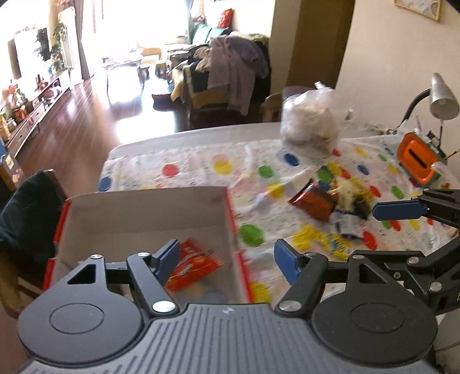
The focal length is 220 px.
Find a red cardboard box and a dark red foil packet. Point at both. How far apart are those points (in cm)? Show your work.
Red cardboard box: pixel (138, 213), depth ≈ 35.1 cm
Dark red foil packet: pixel (315, 201), depth ≈ 42.2 cm
Offset in the image plane ≈ 33.7 cm
Depth offset = 42.2 - 35.1 = 7.1 cm
Straight-line distance = √(offset in the image plane² + depth offset²) = √(33.7² + 7.1²) = 34.4 cm
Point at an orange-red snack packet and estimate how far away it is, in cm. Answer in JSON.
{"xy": [195, 265], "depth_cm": 29.7}
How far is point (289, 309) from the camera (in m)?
0.06
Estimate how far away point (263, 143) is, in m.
0.62
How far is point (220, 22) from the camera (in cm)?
241.4
